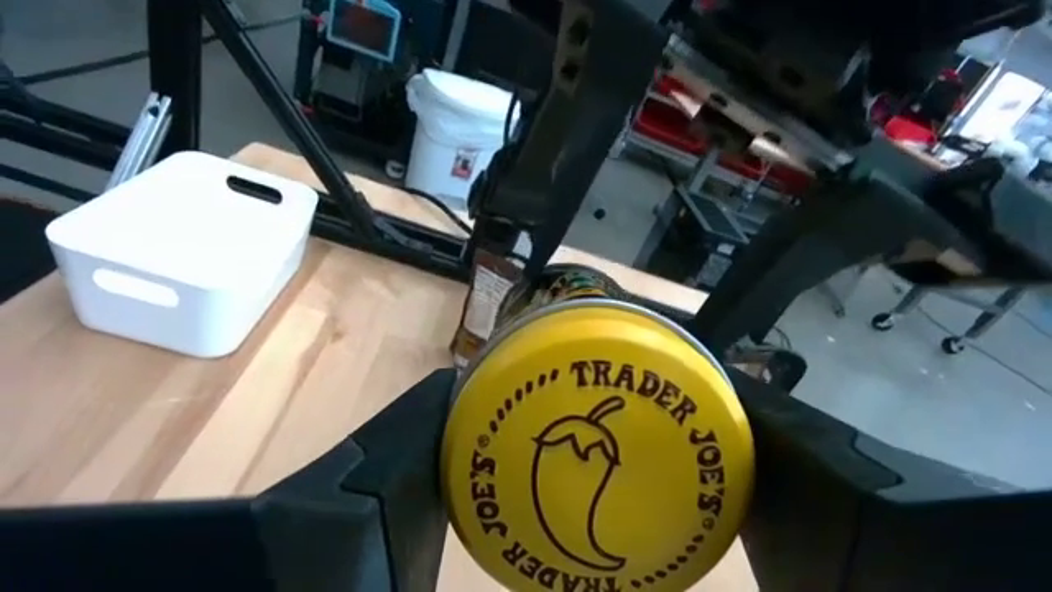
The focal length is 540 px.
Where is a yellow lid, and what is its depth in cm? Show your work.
Pixel: (597, 444)
Edge pixels: (442, 447), (751, 444)
Span in the image = sqrt((751 - 442)^2 + (447 - 444)^2) = 309 px
Real span ≈ 4.6 cm
Distance = focal length * real span / span in the image = 540 * 4.6 / 309 = 8.0 cm
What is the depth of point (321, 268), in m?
0.578
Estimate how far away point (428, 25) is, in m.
2.345
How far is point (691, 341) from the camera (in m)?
0.080
